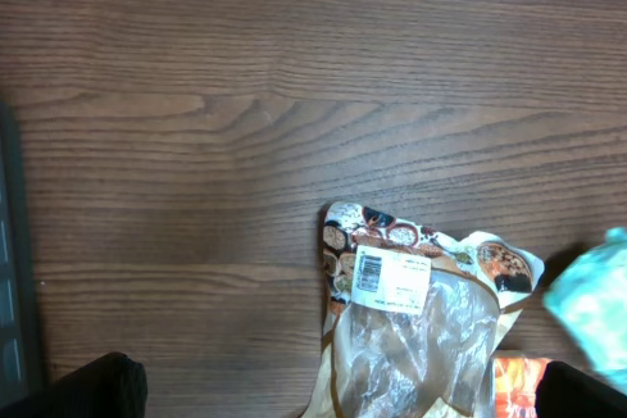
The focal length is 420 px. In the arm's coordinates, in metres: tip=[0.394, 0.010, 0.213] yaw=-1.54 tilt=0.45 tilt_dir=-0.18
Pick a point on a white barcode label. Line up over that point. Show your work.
White barcode label: pixel (391, 273)
Spot straight below the gripper: (307, 272)
Offset right in the image ≈ 0.052 m
Offset up in the image ≈ 0.004 m
Image right, in the arm's axes = (cos(yaw), sin(yaw)) = (cos(-1.54), sin(-1.54)) = (0.031, -1.000)
Image up, in the arm's axes = (-sin(yaw), cos(yaw)) = (1.000, 0.031)
Move = offset right * image right + offset up * image up = 0.052 * (0.031, -1.000) + 0.004 * (1.000, 0.031) = (0.006, -0.052) m
New position = tip + move = (0.394, 0.010) + (0.006, -0.052) = (0.400, -0.042) m
Length of the move = sqrt(0.006^2 + (-0.052)^2) = 0.052 m
Lined up already (within 0.02 m)? 0.052 >= 0.02, so no
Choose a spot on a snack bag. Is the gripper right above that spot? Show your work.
Snack bag: pixel (426, 287)
Spot straight below the gripper: (307, 272)
Offset right in the image ≈ 0.075 m
Offset up in the image ≈ -0.004 m
Image right, in the arm's axes = (cos(yaw), sin(yaw)) = (cos(-1.54), sin(-1.54)) = (0.031, -1.000)
Image up, in the arm's axes = (-sin(yaw), cos(yaw)) = (1.000, 0.031)
Move = offset right * image right + offset up * image up = 0.075 * (0.031, -1.000) + (-0.004) * (1.000, 0.031) = (-0.002, -0.075) m
New position = tip + move = (0.394, 0.010) + (-0.002, -0.075) = (0.392, -0.065) m
Length of the move = sqrt((-0.002)^2 + (-0.075)^2) = 0.075 m
Lined up (within 0.02 m)? 0.075 >= 0.02, so no
